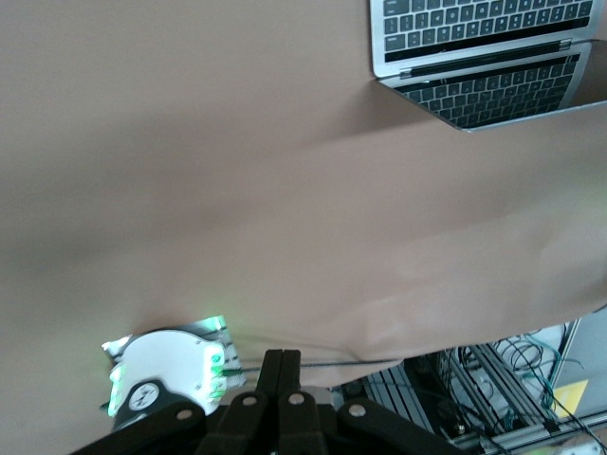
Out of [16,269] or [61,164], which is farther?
[16,269]

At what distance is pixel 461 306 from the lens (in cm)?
71.8

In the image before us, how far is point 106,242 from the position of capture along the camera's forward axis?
0.499m

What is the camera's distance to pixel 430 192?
0.562 m

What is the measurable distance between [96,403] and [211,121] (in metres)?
0.560

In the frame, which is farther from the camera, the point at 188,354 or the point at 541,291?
the point at 541,291

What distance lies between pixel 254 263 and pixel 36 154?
30.9 centimetres

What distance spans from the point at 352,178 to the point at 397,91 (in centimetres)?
13.6

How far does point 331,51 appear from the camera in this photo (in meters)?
0.430

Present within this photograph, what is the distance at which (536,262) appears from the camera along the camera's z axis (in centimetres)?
69.3

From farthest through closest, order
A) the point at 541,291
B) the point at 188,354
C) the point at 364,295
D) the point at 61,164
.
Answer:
the point at 541,291 > the point at 364,295 > the point at 188,354 > the point at 61,164

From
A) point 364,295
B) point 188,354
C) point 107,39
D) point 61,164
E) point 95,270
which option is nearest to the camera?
point 107,39

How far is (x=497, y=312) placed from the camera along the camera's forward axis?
0.749 metres

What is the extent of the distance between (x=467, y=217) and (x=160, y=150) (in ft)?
1.560

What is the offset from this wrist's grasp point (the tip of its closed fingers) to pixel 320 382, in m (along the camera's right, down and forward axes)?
(0.038, 0.248, 0.590)

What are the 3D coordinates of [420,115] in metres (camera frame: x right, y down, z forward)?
(0.154, -0.157, 0.493)

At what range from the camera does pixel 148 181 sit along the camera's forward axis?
0.468 meters

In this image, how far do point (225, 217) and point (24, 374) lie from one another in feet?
1.423

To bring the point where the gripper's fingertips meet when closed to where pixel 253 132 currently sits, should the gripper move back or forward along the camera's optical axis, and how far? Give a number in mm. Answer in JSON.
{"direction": "forward", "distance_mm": 297}

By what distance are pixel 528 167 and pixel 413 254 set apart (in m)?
0.225

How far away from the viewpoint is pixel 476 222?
0.612 metres

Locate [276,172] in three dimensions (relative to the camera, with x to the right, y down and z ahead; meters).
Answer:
(-0.040, -0.079, 0.496)

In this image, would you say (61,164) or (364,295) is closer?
(61,164)

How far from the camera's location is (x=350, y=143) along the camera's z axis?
49.5 cm

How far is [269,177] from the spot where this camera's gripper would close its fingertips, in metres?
0.362

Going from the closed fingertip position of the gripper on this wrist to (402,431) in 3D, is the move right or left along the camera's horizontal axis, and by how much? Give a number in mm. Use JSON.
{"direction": "right", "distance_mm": 36}

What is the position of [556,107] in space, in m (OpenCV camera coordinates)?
(0.212, -0.105, 0.309)
